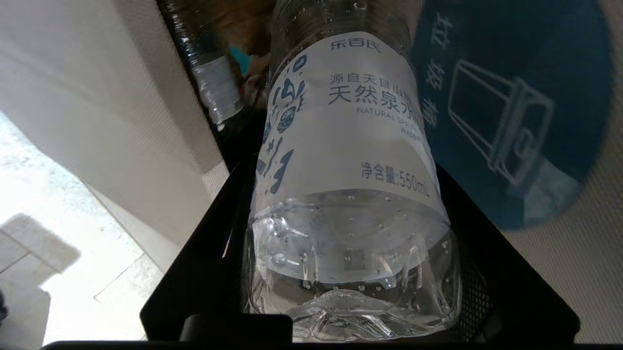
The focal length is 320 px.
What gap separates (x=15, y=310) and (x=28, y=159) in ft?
0.980

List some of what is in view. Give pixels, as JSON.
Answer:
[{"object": "round blue sticker", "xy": [511, 112]}, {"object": "bottle", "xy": [345, 165]}]

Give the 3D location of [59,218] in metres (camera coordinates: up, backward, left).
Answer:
(-0.073, -0.592, 0.475)

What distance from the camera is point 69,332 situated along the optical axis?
0.684m

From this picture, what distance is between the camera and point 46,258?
1.970 feet

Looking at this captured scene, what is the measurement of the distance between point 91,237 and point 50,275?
0.094 metres

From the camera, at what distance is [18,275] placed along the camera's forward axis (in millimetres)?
574

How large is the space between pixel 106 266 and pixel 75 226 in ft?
0.433

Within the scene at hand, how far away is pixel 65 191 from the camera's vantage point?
581 mm

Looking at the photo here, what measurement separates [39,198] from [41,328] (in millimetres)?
286

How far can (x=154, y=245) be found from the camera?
75.4cm

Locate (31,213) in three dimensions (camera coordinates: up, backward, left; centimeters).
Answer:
(-6.1, -55.3, 49.3)

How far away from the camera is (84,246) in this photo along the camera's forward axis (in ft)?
2.130

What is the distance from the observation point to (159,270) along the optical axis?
32.65 inches

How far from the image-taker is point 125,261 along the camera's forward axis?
0.736 meters
